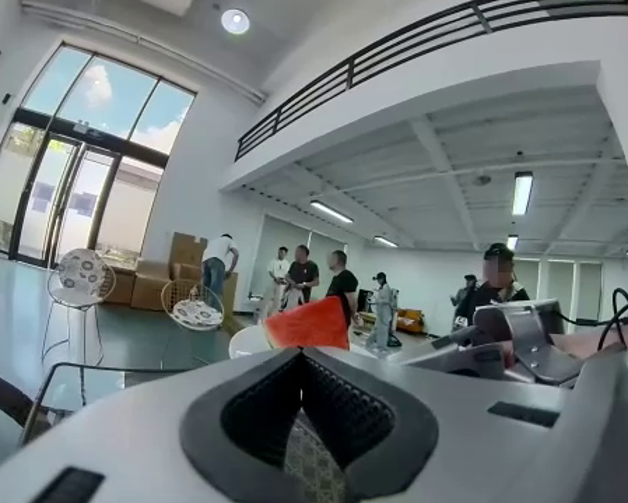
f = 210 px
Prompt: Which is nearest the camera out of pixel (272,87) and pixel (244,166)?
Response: That's pixel (244,166).

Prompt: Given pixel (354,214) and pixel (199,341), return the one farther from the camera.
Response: Pixel (354,214) is deeper.

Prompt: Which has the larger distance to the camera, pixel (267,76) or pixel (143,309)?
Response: It's pixel (267,76).

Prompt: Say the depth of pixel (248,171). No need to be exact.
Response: About 3.0 metres from the camera.

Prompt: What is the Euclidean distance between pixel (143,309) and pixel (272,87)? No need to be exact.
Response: About 4.7 metres, straight-line.

